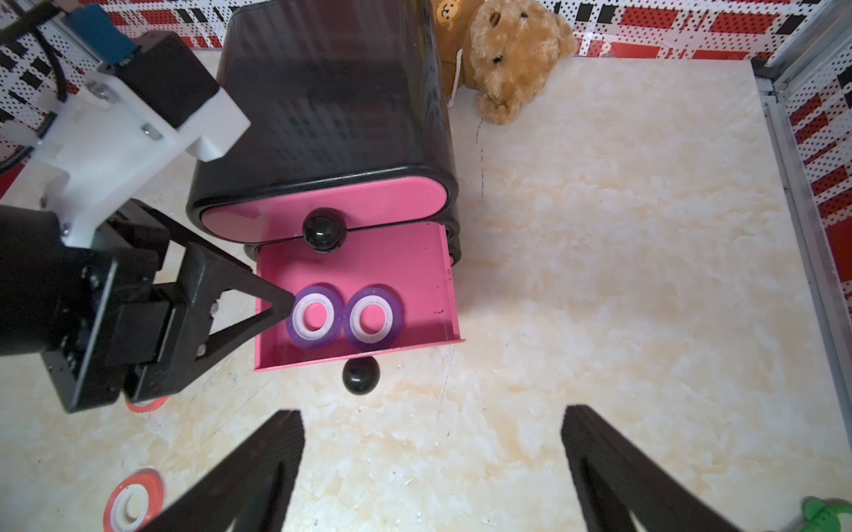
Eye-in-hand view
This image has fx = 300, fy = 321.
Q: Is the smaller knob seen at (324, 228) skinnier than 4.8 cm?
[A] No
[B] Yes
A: [B] Yes
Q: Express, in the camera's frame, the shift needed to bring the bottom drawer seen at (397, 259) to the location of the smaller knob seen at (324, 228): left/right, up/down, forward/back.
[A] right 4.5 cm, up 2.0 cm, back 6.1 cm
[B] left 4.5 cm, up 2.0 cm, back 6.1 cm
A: [B] left 4.5 cm, up 2.0 cm, back 6.1 cm
